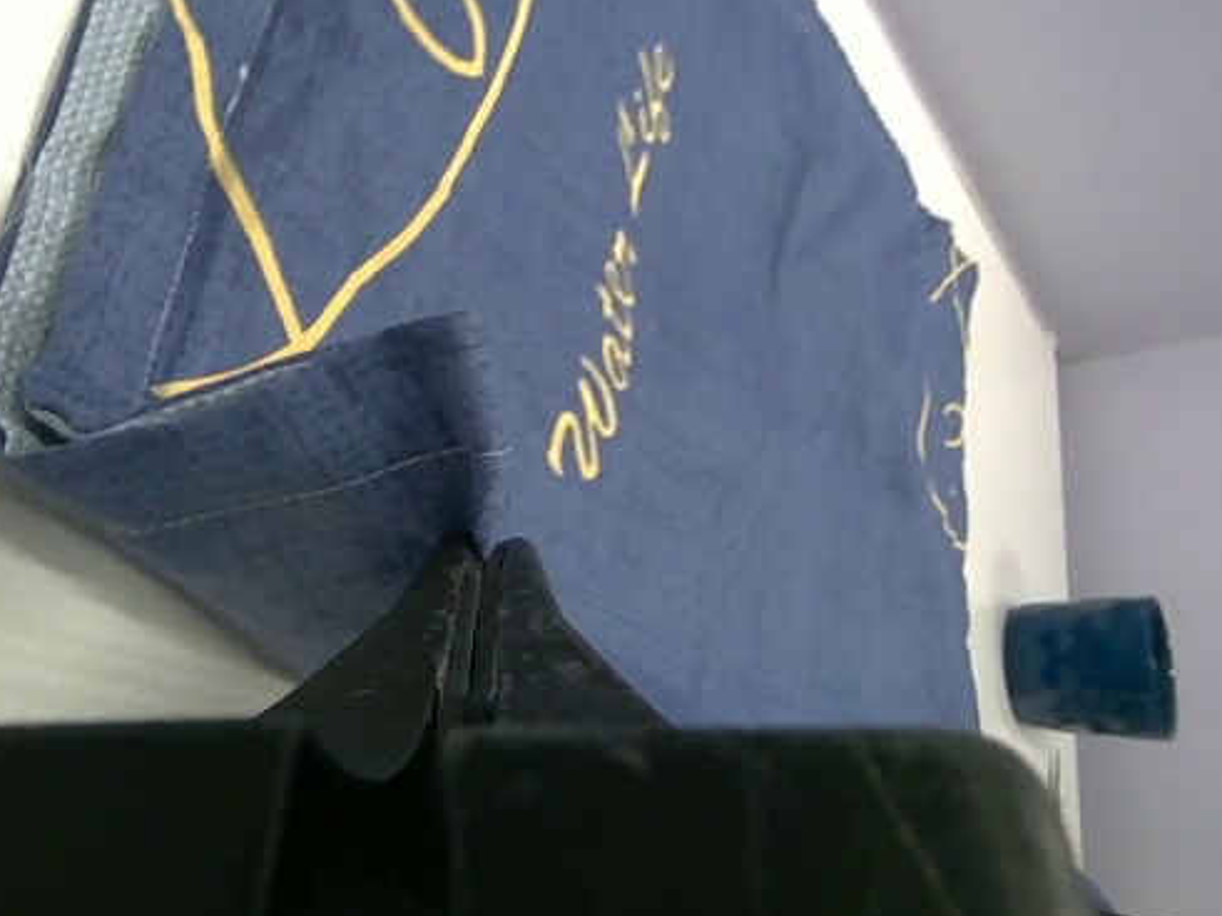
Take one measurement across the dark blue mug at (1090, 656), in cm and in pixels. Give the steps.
Physical size ≈ 8.1 cm
Edges: (1090, 601), (1090, 730)
Size in pixels = 730 − 601 = 129 px
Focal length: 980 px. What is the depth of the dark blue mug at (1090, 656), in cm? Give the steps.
Depth = focal length × physical size ÷ size in pixels = 980 × 8.1 ÷ 129 = 61.5 cm
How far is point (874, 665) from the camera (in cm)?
43.9
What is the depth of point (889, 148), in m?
0.54
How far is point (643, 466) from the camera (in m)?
0.31
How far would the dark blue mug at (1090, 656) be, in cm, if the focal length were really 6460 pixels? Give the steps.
Depth = focal length × physical size ÷ size in pixels = 6460 × 8.1 ÷ 129 = 405.6 cm
